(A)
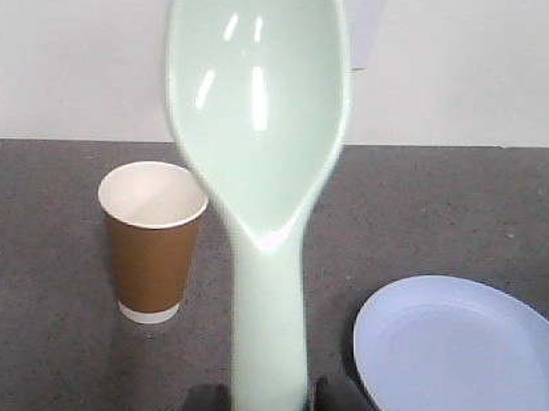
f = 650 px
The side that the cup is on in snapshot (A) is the left.
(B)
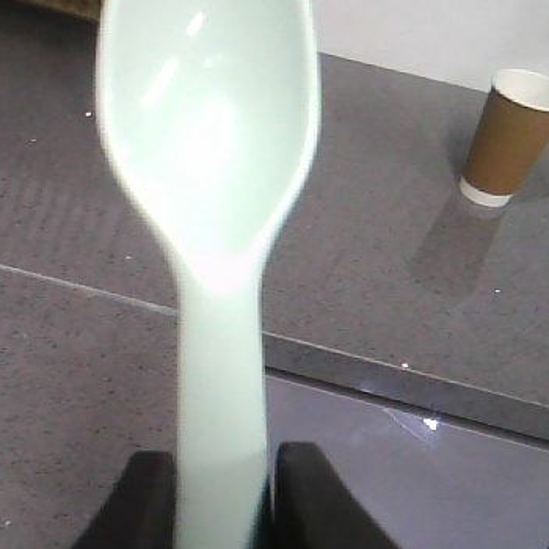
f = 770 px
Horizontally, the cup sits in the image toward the right.
